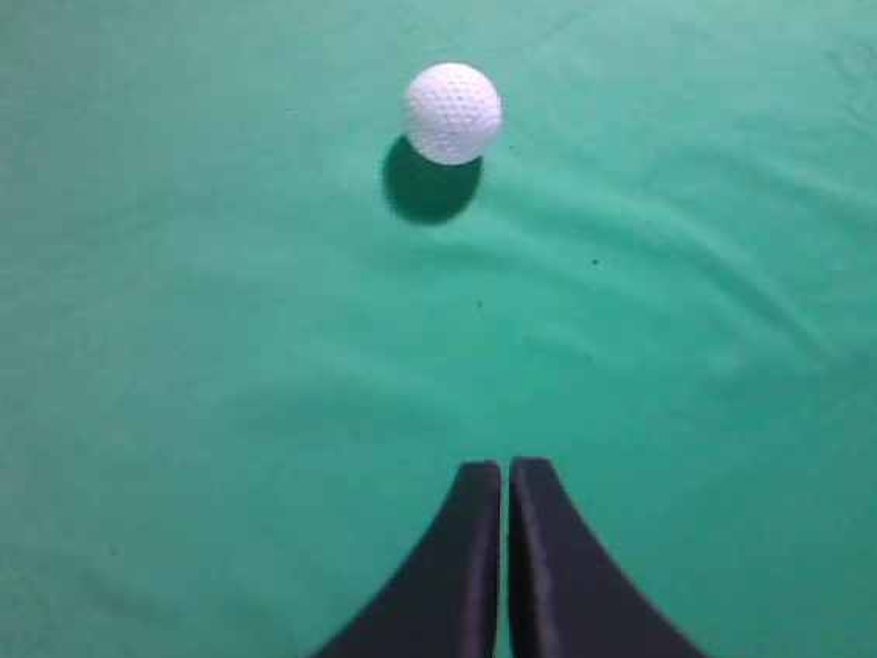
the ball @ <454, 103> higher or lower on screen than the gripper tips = higher
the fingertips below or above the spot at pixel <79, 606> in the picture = above
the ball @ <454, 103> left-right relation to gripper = left
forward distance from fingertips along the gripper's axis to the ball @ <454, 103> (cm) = 19.3
